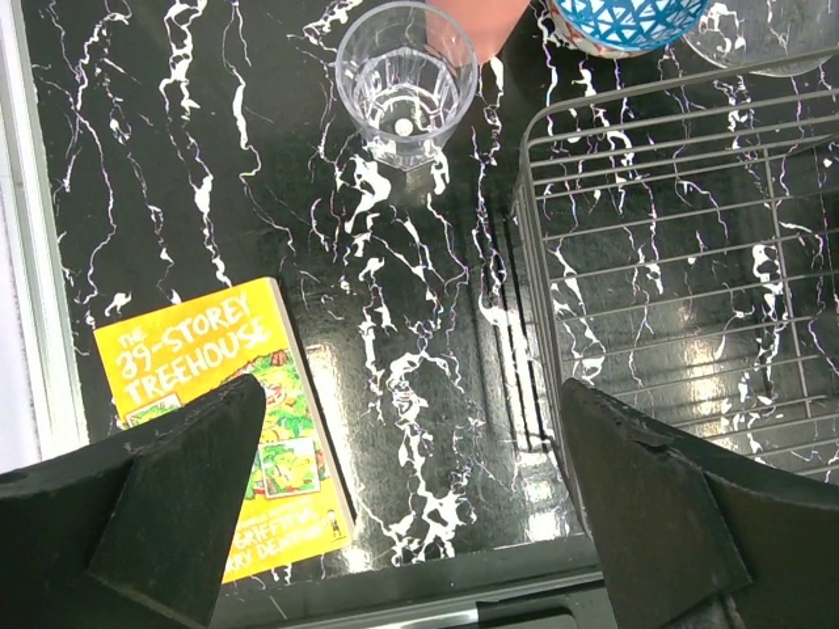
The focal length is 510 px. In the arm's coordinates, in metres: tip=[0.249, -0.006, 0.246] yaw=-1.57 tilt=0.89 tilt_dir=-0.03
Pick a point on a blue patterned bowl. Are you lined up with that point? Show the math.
Blue patterned bowl: at (616, 25)
Going straight down, the gripper lands at: (404, 353)
Gap right in the picture ≈ 0.140 m
Gap up in the picture ≈ 0.227 m
Picture right, in the arm's axes = (cos(yaw), sin(yaw)) = (cos(-1.57), sin(-1.57)) = (0.001, -1.000)
Picture up, in the arm's axes = (-sin(yaw), cos(yaw)) = (1.000, 0.001)
Move = gap right × picture right + gap up × picture up = 0.140 × (0.001, -1.000) + 0.227 × (1.000, 0.001) = (0.227, -0.140) m
Goal = tip + move = (0.249, -0.006) + (0.227, -0.140) = (0.476, -0.146) m
Length of the move = √(0.227² + (-0.140)²) = 0.267 m
Lined up (within 0.02 m)? 0.267 ≥ 0.02, so no
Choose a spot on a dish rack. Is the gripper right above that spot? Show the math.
Dish rack: at (677, 216)
Going straight down, the gripper lands at: (404, 353)
Gap right in the picture ≈ 0.210 m
Gap up in the picture ≈ 0.109 m
Picture right, in the arm's axes = (cos(yaw), sin(yaw)) = (cos(-1.57), sin(-1.57)) = (0.001, -1.000)
Picture up, in the arm's axes = (-sin(yaw), cos(yaw)) = (1.000, 0.001)
Move = gap right × picture right + gap up × picture up = 0.210 × (0.001, -1.000) + 0.109 × (1.000, 0.001) = (0.109, -0.210) m
Goal = tip + move = (0.249, -0.006) + (0.109, -0.210) = (0.358, -0.216) m
Length of the move = √(0.109² + (-0.210)²) = 0.237 m
Lined up (within 0.02 m)? 0.237 ≥ 0.02, so no
